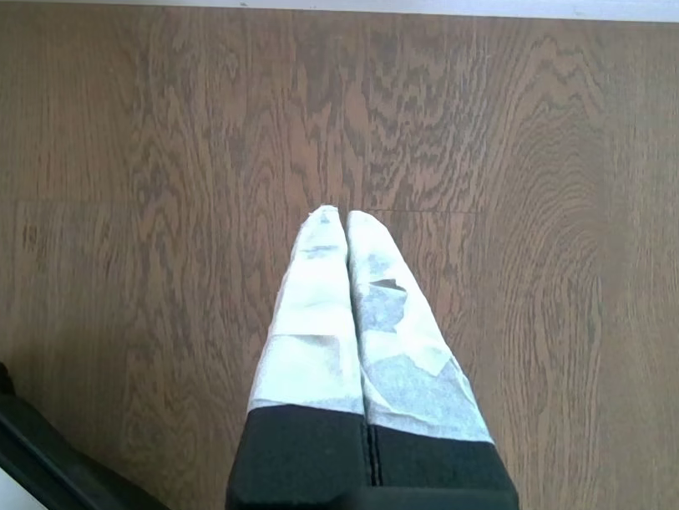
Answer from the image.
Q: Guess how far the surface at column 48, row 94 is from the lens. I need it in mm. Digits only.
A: 579
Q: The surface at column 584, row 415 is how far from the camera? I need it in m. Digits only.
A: 0.64
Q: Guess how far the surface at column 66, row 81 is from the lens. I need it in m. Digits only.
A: 0.58
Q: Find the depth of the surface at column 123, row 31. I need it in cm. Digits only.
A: 59
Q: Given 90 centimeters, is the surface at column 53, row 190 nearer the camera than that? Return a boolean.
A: True
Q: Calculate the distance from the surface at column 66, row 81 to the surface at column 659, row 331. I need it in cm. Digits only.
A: 73
